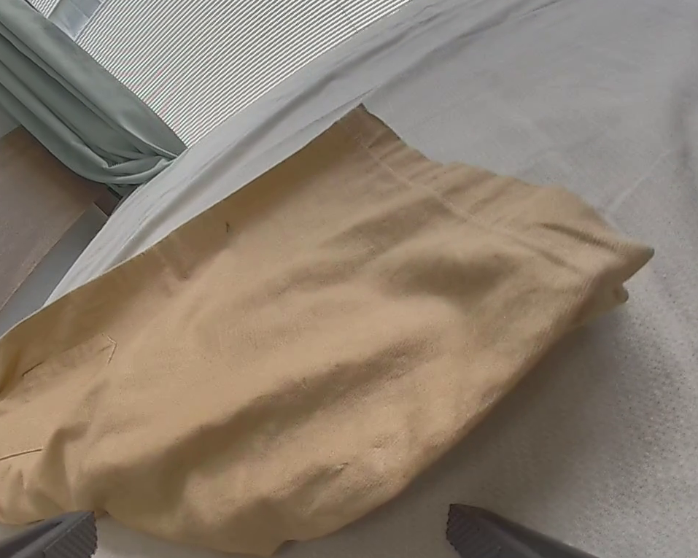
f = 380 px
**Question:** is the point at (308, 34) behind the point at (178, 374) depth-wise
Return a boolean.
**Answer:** true

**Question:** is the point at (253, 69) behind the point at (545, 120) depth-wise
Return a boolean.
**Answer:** true

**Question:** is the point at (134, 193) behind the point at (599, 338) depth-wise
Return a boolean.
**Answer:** true

